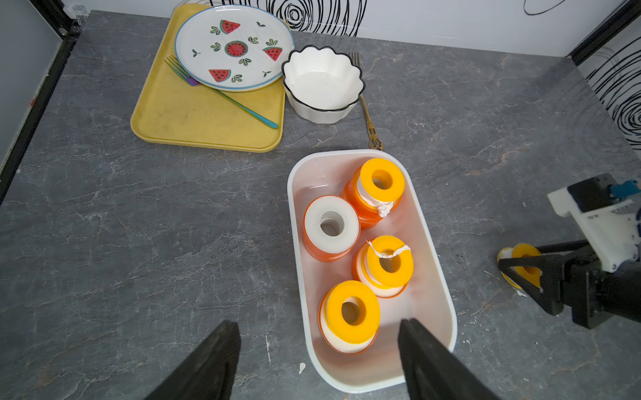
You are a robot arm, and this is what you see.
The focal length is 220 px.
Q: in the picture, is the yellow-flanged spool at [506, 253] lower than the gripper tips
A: No.
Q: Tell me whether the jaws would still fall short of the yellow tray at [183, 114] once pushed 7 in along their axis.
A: Yes.
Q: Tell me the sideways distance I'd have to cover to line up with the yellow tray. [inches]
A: Left: 8.5 in.
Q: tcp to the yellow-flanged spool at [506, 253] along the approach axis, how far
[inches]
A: Around 8.1 in.
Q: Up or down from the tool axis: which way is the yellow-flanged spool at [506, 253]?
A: Down.
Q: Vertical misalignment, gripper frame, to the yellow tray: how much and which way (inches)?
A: Up: 1.7 in.
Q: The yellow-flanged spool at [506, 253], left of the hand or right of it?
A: Right.
